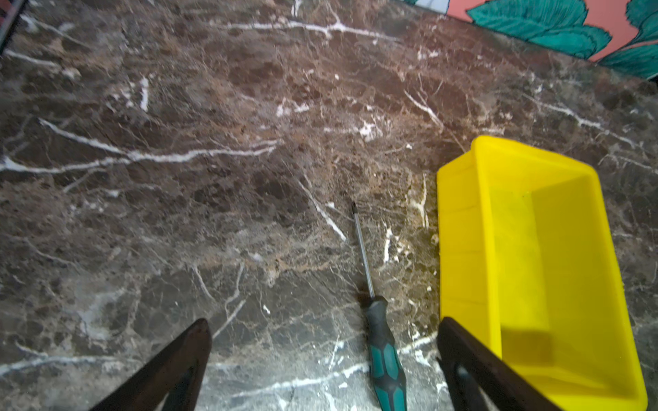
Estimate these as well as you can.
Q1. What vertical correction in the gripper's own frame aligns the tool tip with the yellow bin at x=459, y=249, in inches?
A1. 2.8 inches down

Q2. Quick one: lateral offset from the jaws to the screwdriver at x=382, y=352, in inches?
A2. 2.2 inches to the right

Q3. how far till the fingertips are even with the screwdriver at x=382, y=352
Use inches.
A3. 2.9 inches

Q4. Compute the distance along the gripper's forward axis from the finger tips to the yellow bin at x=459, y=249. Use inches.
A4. 5.5 inches

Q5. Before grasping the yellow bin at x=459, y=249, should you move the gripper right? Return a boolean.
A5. true

